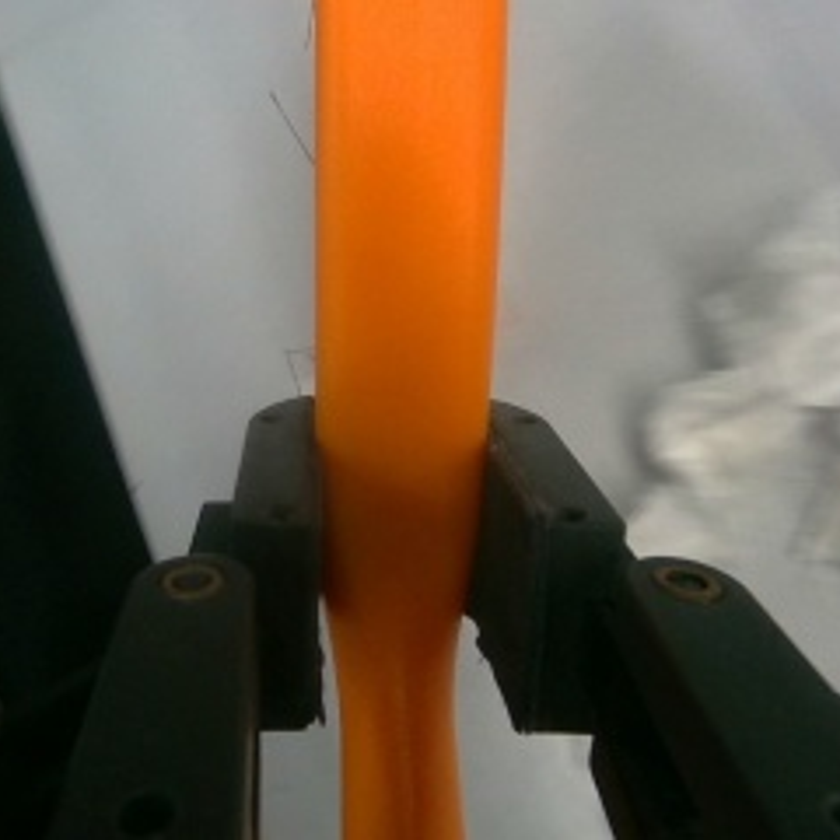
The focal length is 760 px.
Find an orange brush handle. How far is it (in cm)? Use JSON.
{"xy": [411, 75], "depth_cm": 8.2}
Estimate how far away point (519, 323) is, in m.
0.191
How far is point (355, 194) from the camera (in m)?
0.085
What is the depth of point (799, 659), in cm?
6.1
